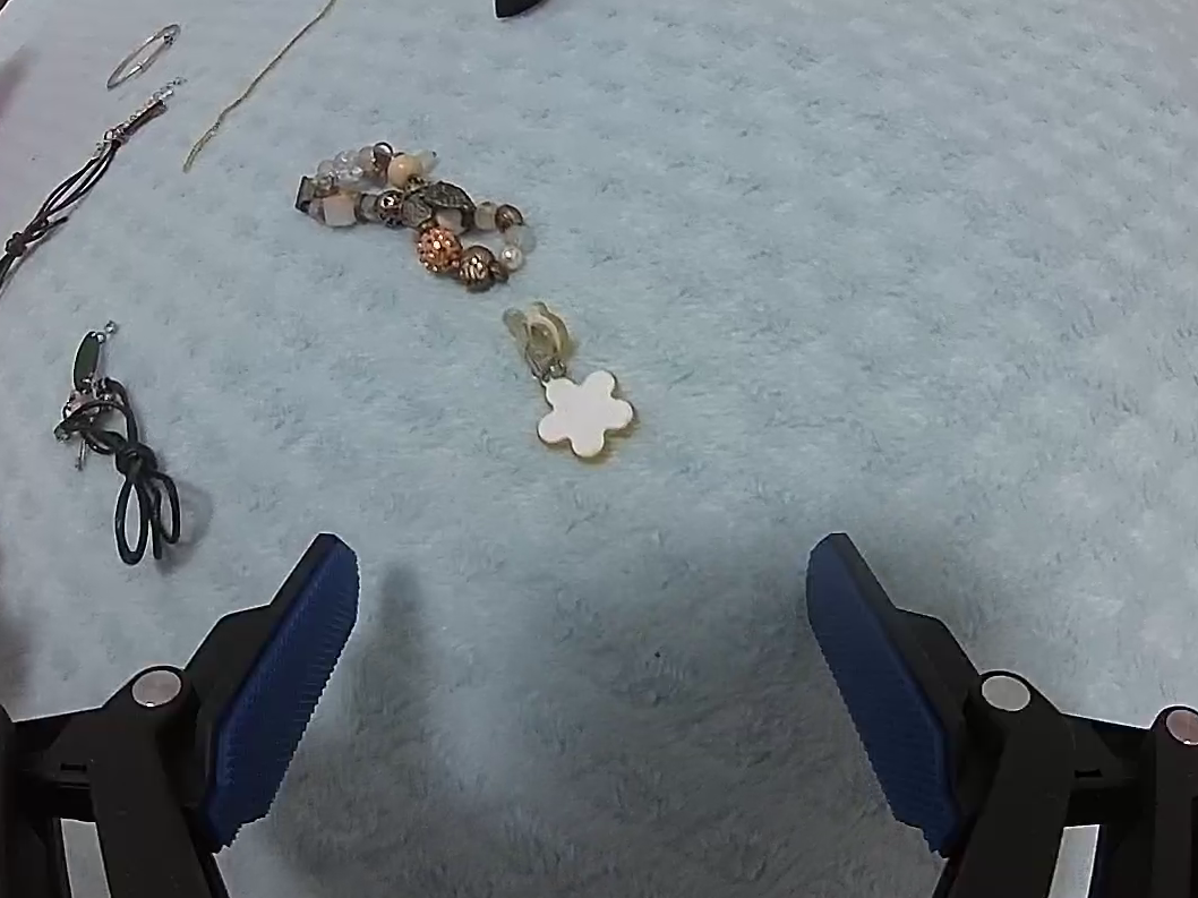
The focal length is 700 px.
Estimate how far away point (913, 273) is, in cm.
14.9
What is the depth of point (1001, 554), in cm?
11.5
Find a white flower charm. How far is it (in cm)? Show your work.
Position in the image: (588, 408)
Edges: (547, 414), (633, 414)
Size in the image = 633 - 547 = 86 px
Real size ≈ 1.8 cm
Depth = focal length · real size / size in the image = 700 · 1.8 / 86 = 14.7 cm
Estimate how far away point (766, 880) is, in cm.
9.6
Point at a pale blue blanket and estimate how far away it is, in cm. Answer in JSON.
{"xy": [984, 213], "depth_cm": 15.3}
